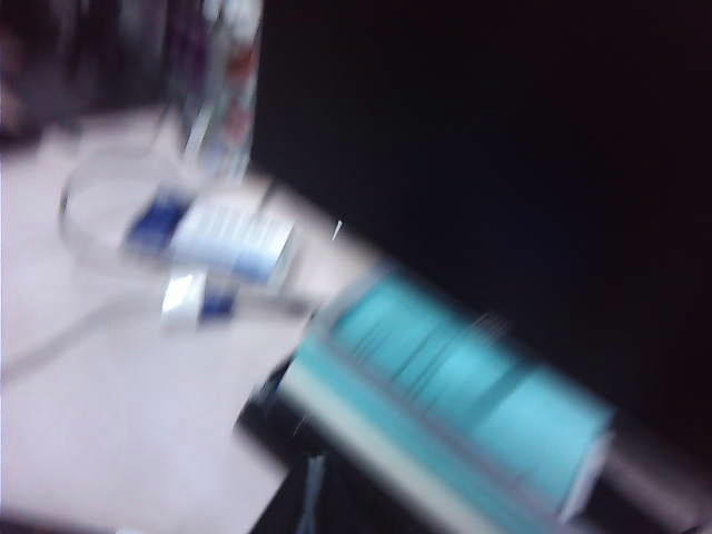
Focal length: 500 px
Operator: For this image, determine the depth of the surface at 303,114. (in millimeters) Number only.
Robot: 399
Operator: For this image, determine the depth of the surface at 388,52. (in millimeters) Number only.
Robot: 331
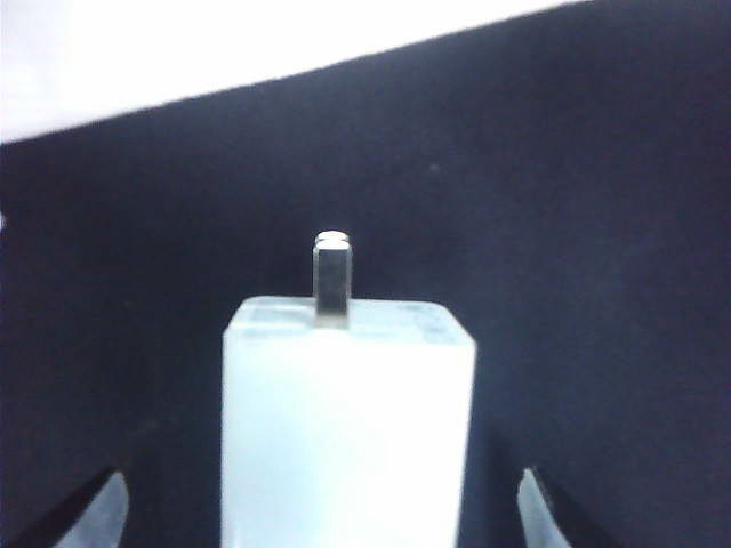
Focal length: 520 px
Operator: For this image, determine the depth of the surface at 496,127. (in millimeters) Number only.
Robot: 115
Operator: For this image, determine the depth of the surface at 556,291. (in millimeters) Number only.
Robot: 122
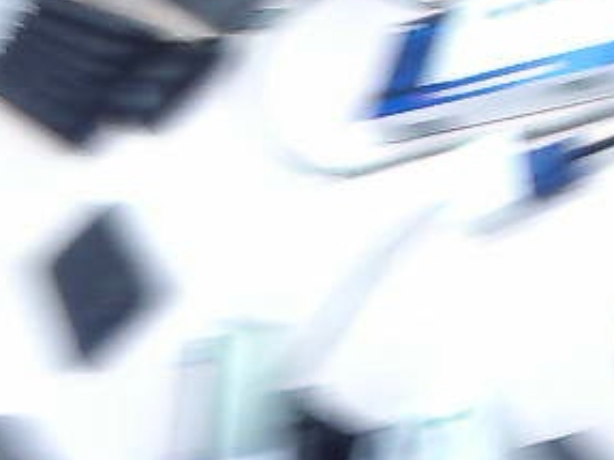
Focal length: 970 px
Operator: For this image, determine the depth of the surface at 578,182. (in millimeters) Number only.
Robot: 528
Operator: For this image, determine the depth of the surface at 152,105. (in millimeters) Number only.
Robot: 803
